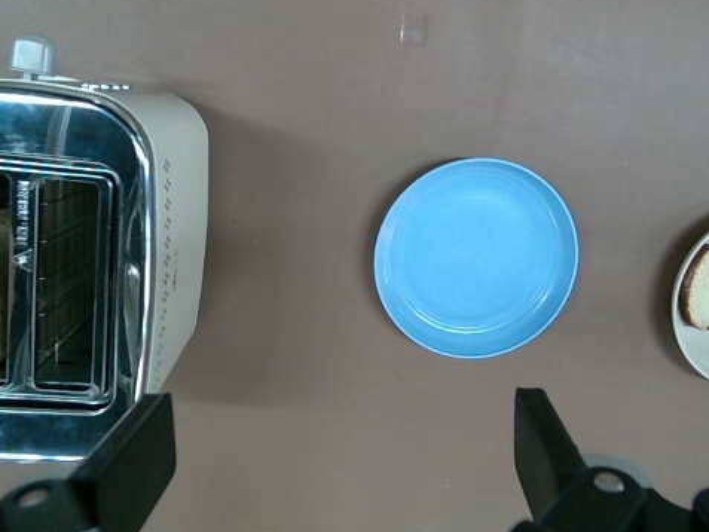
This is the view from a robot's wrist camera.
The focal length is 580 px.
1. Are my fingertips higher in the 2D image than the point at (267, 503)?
Yes.
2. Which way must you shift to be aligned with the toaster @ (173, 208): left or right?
Left, that's it.
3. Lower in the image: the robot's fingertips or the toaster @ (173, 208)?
The robot's fingertips are lower in the image.
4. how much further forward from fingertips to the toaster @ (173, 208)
239 mm ahead.
